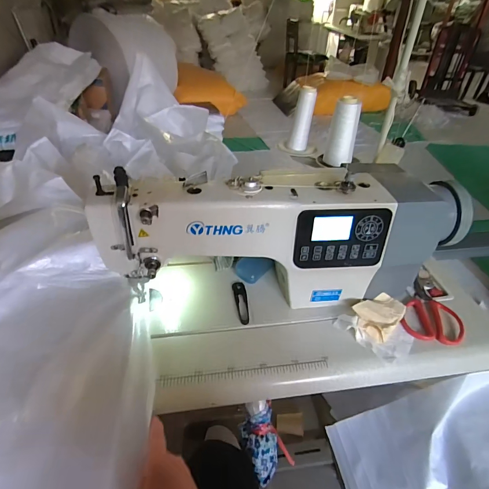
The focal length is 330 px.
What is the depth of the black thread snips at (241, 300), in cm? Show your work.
Edges: (237, 281), (246, 325)
True span ≈ 8.5 cm
Span in pixels = √((246 − 237)² + (325 − 281)²) = 45 px
Depth = focal length × true span / span in pixels = 330 × 8.5 / 45 = 62.3 cm
